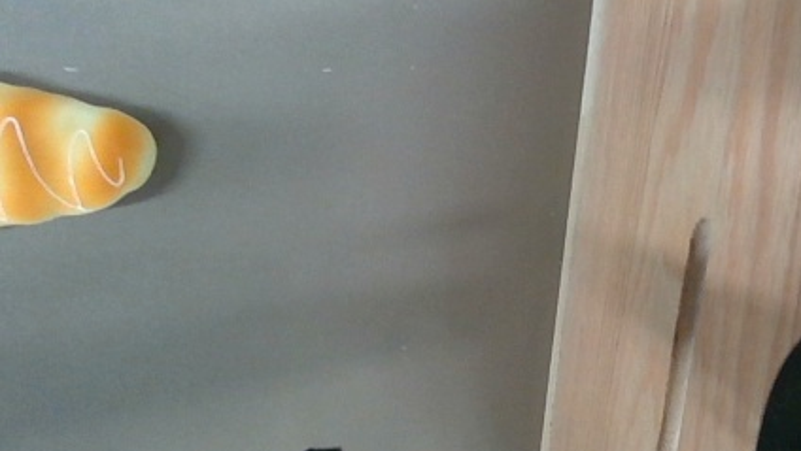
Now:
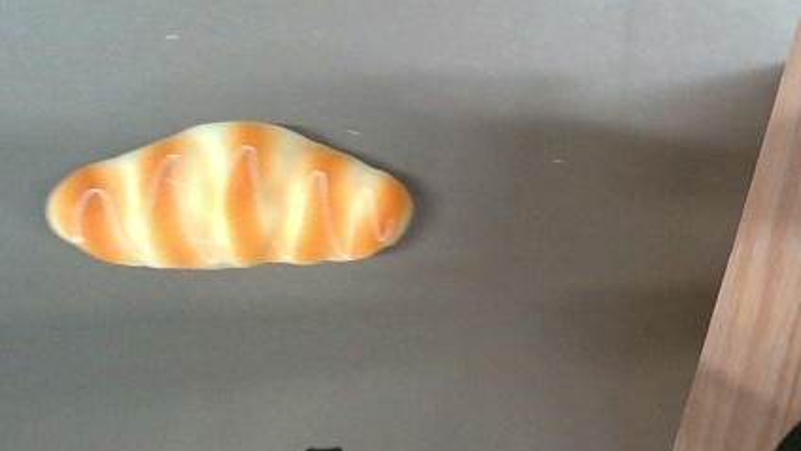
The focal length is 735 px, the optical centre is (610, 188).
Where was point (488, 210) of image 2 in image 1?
[255, 136]
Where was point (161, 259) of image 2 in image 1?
out of view
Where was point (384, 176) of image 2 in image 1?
[107, 112]
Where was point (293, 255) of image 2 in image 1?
[11, 215]
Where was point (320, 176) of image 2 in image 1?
[12, 123]
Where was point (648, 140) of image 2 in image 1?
[430, 33]
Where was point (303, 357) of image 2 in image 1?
[76, 324]
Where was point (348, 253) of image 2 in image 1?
[81, 205]
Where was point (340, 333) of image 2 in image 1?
[114, 292]
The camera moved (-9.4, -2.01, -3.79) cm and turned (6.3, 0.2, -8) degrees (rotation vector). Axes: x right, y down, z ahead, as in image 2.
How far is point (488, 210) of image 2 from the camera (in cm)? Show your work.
Same point in image 1: (255, 136)
Lens distortion: small
Without the rotation = (255, 136) rotated by (-6.3, -0.2, 8) degrees = (259, 168)
Parallax in x = 259 - 488 = -229 px
Pixels from centre = 259 - 610 = -351 px
Depth = (focal length * move right - pixels from centre * move ahead) / parallax = (735 * (-9.4) - (-351) * (-3.79)) / (-229) = (-6909 - 1330.29) / (-229) = -8239.29 / (-229) = 36.0 cm
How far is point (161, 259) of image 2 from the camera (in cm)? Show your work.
Same point in image 1: out of view, so can't triangulate
Estimated depth ≈ 29.2 cm
